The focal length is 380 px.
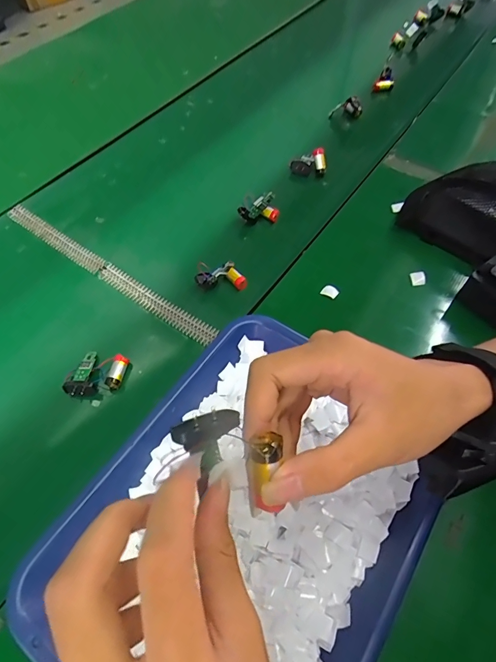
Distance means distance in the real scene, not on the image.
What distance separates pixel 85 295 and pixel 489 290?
18.99 inches

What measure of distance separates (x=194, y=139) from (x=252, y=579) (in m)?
0.65

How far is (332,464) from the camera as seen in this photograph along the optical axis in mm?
165

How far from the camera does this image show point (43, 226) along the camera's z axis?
541 mm

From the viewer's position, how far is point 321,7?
901 millimetres

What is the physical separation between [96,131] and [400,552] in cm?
72.0

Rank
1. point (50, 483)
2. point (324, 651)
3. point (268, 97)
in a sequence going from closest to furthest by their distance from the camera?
1. point (324, 651)
2. point (50, 483)
3. point (268, 97)

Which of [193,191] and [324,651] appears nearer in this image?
[324,651]

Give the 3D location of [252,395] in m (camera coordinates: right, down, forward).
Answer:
(0.002, 0.031, 0.182)

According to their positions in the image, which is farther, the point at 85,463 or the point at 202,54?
the point at 202,54

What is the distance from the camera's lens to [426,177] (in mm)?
595

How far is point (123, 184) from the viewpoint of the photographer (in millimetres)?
586

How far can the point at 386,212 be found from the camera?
0.56 m

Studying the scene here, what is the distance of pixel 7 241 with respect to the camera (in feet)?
1.74

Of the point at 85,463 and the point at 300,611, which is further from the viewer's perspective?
the point at 85,463

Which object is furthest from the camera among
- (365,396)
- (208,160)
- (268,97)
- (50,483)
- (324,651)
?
(268,97)

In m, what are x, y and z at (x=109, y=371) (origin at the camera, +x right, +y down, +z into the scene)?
(-0.152, 0.045, 0.410)

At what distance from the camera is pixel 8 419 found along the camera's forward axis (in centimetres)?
40.9

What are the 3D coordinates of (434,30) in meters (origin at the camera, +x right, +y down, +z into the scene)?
(0.437, -0.704, 0.890)

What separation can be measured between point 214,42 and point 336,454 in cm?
87.3

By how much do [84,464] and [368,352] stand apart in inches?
13.85

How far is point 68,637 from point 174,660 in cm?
3.3

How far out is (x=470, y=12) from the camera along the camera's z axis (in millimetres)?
887
